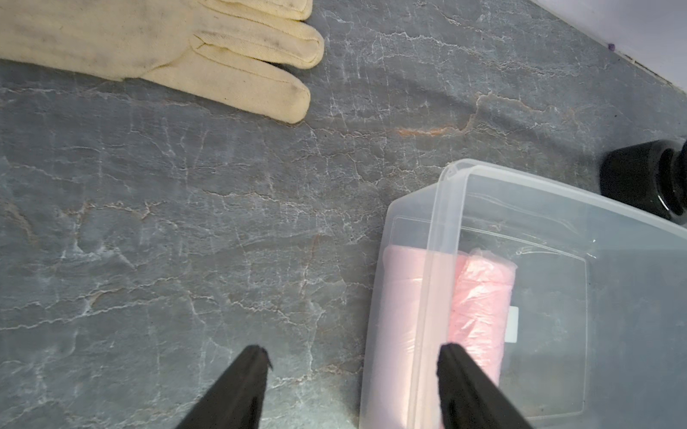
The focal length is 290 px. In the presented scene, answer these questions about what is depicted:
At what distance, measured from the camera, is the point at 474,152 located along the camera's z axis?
0.273 meters

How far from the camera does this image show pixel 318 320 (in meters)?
0.214

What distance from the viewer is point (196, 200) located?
19.0 cm

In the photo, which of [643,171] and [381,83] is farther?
[643,171]

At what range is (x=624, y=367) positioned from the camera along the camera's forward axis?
330 mm

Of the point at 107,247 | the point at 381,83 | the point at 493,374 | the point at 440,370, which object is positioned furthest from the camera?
the point at 381,83

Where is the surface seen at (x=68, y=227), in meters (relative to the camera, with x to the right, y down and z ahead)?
(-0.157, 0.007, 0.167)

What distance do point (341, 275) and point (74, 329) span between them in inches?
6.29

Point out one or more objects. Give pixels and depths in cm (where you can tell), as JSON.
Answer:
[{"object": "cream glove", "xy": [132, 18], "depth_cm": 17.2}, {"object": "storage box", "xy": [449, 228]}]

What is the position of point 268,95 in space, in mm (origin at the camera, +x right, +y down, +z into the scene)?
(-52, -78, 197)

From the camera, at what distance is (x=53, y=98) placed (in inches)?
6.51

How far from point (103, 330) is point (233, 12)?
20.4cm

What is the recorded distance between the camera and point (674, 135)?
404 mm

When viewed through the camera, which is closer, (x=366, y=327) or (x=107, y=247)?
(x=107, y=247)

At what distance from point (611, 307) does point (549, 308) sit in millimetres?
101

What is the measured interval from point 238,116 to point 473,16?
0.255 m

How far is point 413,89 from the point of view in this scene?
0.829ft

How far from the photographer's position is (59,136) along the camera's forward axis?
16.6cm
